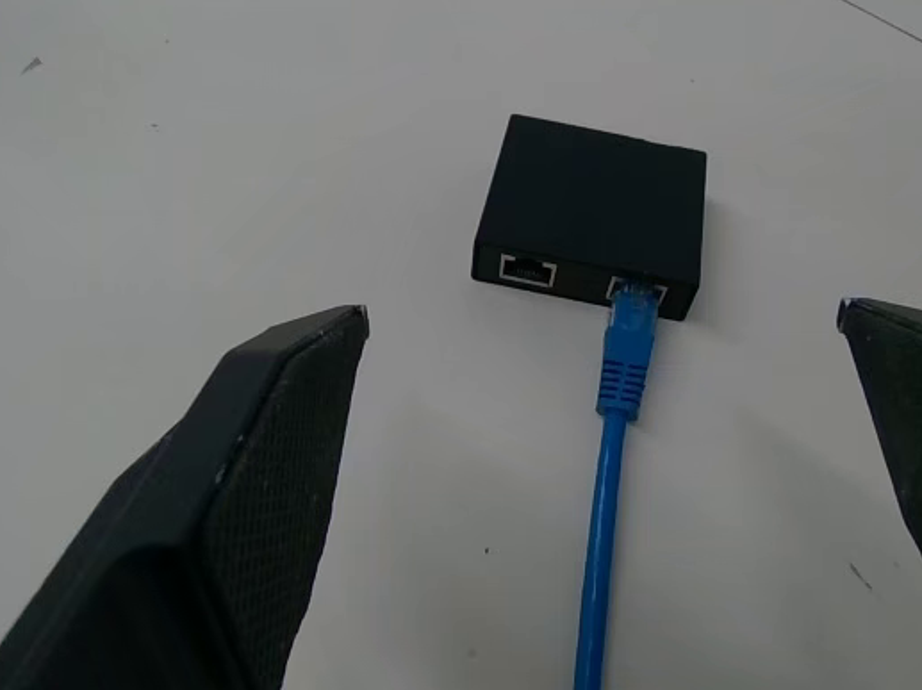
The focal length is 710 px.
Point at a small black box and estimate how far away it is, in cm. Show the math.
Position in the image: (589, 209)
Edges: (489, 195), (701, 238)
Size in the image = sqrt((701 - 489)**2 + (238 - 195)**2) = 216 px
Real size ~ 5.0 cm
Distance from the camera = focal length * real size / size in the image = 710 * 5.0 / 216 = 16.4 cm
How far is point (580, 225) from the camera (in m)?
0.162
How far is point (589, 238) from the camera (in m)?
0.161
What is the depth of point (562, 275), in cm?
16.2
